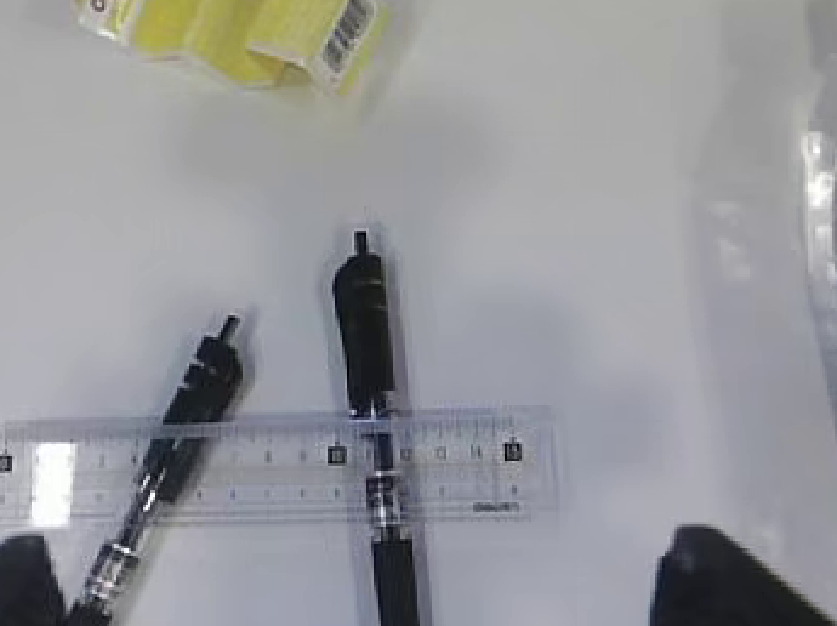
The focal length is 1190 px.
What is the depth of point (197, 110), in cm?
39.1
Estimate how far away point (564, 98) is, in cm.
37.2
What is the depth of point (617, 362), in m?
0.347
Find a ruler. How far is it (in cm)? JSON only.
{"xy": [476, 464], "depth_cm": 33.9}
